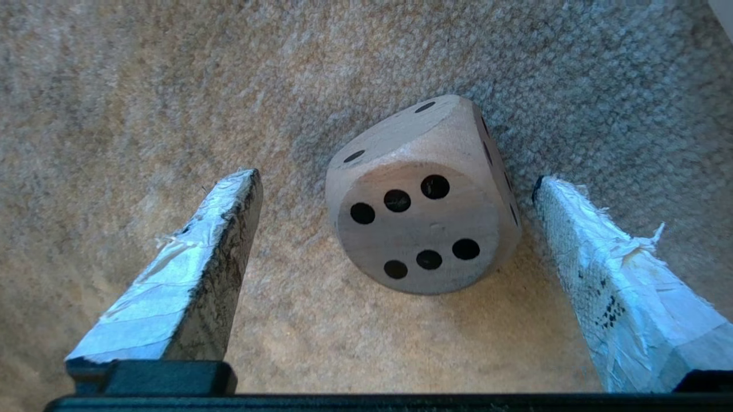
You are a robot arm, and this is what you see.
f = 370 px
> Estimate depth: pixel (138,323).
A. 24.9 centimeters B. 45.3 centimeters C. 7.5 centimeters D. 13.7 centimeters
C. 7.5 centimeters
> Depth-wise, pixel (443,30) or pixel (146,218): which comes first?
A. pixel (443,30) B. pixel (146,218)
A. pixel (443,30)
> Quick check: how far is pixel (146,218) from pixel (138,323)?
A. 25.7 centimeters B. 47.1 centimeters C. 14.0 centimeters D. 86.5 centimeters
C. 14.0 centimeters
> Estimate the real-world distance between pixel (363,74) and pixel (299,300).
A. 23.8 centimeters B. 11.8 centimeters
B. 11.8 centimeters
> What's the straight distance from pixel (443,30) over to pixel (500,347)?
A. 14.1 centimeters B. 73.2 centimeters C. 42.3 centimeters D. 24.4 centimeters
A. 14.1 centimeters
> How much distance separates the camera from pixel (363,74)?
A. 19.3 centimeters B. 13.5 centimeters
B. 13.5 centimeters
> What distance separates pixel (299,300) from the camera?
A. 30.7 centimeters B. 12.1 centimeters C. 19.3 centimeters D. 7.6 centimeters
C. 19.3 centimeters
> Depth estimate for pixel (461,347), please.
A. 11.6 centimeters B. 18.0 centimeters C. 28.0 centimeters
B. 18.0 centimeters
